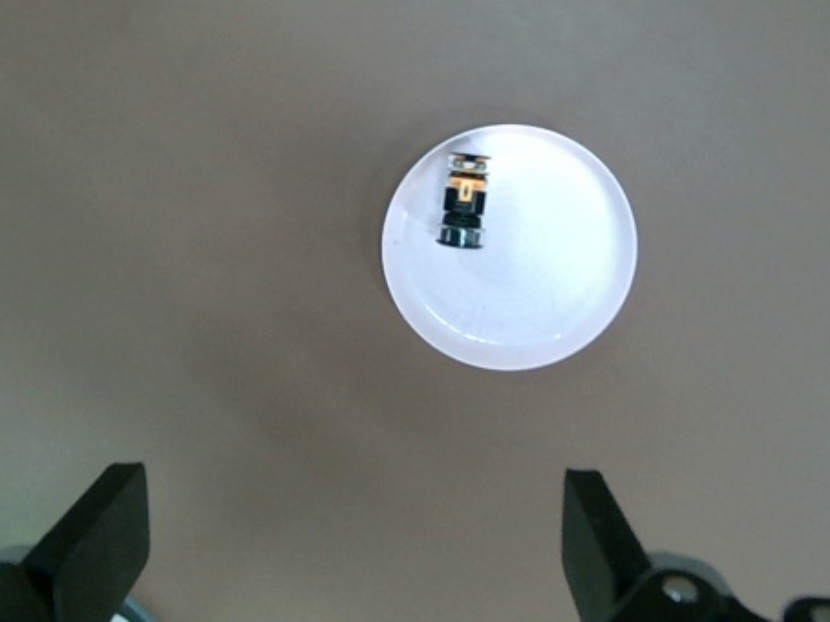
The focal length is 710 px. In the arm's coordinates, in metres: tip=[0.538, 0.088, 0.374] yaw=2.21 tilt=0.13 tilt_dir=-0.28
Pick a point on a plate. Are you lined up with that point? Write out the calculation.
Plate: pixel (520, 302)
Going straight down, the gripper lands at: (442, 210)
Error right in the image ≈ 0.060 m
Error up in the image ≈ -0.071 m
Image right, in the arm's axes = (cos(yaw), sin(yaw)) = (cos(2.21), sin(2.21)) = (-0.597, 0.803)
Image up, in the arm's axes = (-sin(yaw), cos(yaw)) = (-0.803, -0.597)
Move = error right × image right + error up × image up = 0.060 × (-0.597, 0.803) + (-0.071) × (-0.803, -0.597) = (0.021, 0.091) m
Goal = tip + move = (0.538, 0.088) + (0.021, 0.091) = (0.559, 0.179) m
Length of the move = √(0.021² + 0.091²) = 0.093 m
Lined up (within 0.02 m)? 0.093 ≥ 0.02, so no
